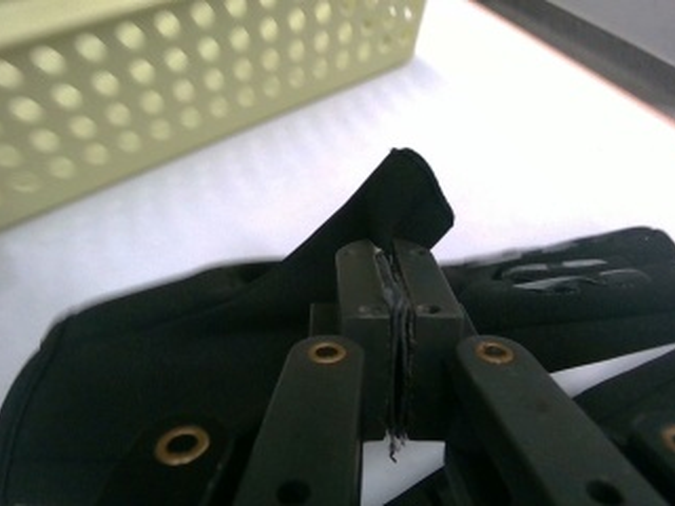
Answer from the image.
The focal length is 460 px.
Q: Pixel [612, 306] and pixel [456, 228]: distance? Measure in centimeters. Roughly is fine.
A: 7 centimeters
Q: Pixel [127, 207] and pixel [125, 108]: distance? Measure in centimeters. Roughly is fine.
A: 5 centimeters
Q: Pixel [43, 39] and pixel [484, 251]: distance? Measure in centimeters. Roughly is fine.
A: 19 centimeters
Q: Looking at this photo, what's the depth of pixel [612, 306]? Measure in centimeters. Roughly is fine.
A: 19 centimeters
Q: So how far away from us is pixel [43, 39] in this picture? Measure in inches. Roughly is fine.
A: 6 inches
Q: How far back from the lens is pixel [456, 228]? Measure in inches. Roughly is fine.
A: 9 inches
